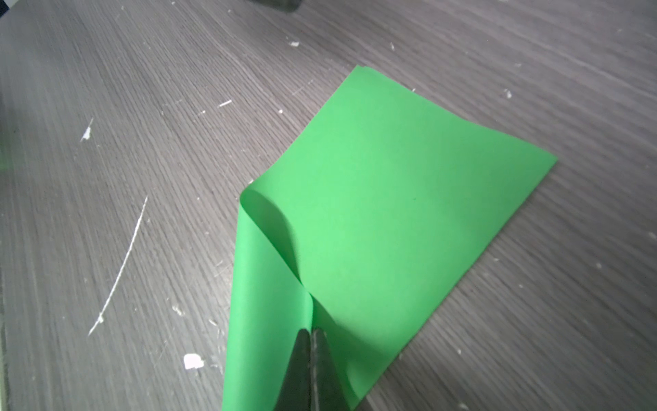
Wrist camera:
**camera to the spot at 205,335 distance pls
In m, please.**
0.111 m

**Identify the one closer to the camera: the spot at 509,140 or the spot at 141,285.**
the spot at 509,140

**Camera distance of the spot at 568,232? In m, please.**
0.084 m

**Need to know the nearer one: the spot at 494,216 or the spot at 428,96.**
the spot at 494,216

